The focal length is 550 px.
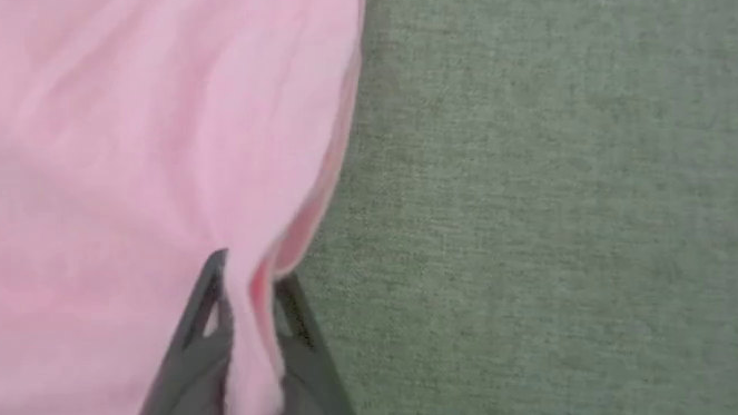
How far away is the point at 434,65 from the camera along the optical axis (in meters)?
0.143

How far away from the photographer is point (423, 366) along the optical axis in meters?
0.131

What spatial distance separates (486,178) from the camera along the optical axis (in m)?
0.139

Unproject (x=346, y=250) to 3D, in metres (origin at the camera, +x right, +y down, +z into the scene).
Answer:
(-0.006, 0.010, 0.131)

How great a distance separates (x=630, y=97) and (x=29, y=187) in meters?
0.147

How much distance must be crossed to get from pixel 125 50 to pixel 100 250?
49 mm

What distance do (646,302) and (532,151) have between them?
0.138 ft

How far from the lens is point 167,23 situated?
12.5 cm

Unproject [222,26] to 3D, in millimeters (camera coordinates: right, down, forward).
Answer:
(-35, -44, 127)

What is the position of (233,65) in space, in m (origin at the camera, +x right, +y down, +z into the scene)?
(-0.032, -0.034, 0.125)

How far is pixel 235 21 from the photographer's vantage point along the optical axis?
128 millimetres

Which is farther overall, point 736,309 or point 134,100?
point 736,309

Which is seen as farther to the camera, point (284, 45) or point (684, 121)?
point (684, 121)

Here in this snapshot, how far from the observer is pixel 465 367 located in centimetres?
13.2

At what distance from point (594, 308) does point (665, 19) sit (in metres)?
0.077

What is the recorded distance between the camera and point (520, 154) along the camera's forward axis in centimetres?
14.1

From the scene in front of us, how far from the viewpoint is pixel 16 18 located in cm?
12.0

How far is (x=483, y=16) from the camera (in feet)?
0.484

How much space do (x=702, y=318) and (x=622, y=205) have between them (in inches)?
1.20
